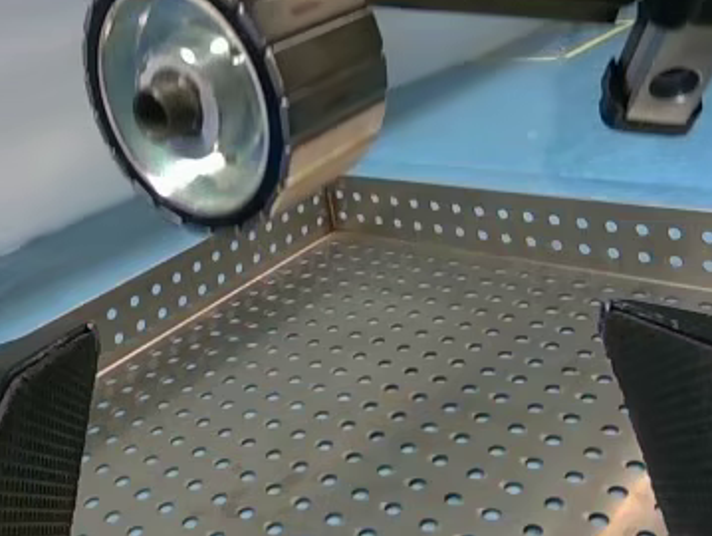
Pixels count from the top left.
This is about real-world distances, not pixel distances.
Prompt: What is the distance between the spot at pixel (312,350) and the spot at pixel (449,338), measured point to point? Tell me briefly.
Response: Best guess: 2.6 inches.

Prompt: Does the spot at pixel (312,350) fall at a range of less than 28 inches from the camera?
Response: yep

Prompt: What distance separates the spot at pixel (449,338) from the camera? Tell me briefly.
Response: Close to 15.3 inches.

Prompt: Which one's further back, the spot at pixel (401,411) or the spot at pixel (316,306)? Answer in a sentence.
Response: The spot at pixel (316,306) lies farther out.

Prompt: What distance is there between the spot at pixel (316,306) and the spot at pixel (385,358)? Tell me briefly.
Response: Around 2.7 inches.

